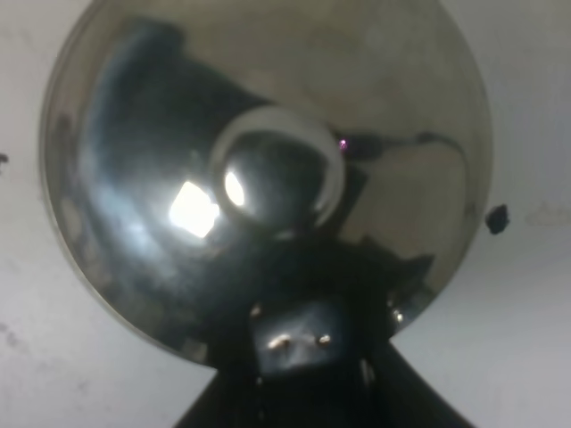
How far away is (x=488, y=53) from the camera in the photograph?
0.18m

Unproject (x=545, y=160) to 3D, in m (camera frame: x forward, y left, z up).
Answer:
(0.182, -0.086, 0.018)

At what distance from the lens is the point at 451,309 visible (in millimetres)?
187

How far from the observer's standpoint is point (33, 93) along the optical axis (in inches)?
6.99

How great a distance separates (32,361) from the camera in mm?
186

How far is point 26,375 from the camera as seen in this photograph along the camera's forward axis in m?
0.19

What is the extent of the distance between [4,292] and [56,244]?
24 millimetres

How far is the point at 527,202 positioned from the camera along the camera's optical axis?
184 millimetres

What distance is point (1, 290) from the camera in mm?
184

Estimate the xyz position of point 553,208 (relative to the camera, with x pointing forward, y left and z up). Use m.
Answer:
(0.184, -0.089, 0.002)

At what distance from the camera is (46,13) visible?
0.575ft

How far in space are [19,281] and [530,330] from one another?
0.17 metres

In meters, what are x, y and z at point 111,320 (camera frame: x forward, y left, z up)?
(0.185, 0.060, -0.036)

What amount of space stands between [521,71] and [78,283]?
162mm

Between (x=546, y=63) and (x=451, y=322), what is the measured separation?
0.299 ft

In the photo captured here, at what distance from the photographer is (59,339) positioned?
0.610 ft

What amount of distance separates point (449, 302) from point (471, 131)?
0.190 ft
